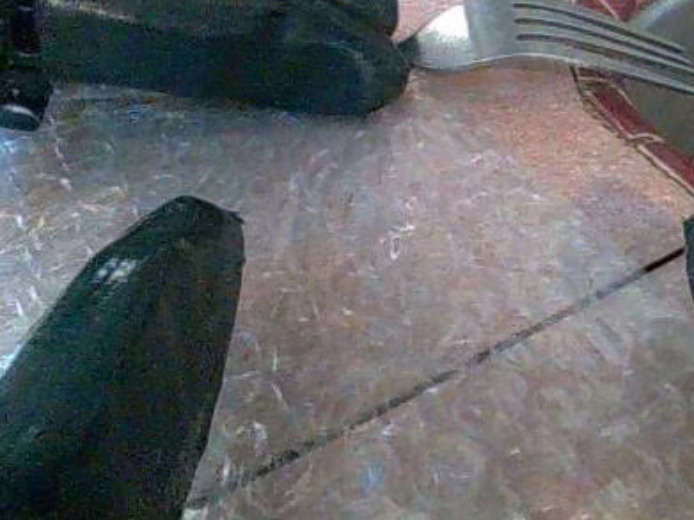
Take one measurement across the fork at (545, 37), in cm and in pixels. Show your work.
Actual span ≈ 6.7 cm
Opposite edges: (425, 26), (684, 50)
Span in pixels = √((684 − 425)² + (50 − 26)²) = 260 px
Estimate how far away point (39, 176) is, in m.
0.138
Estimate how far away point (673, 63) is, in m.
0.177
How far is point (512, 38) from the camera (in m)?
0.161
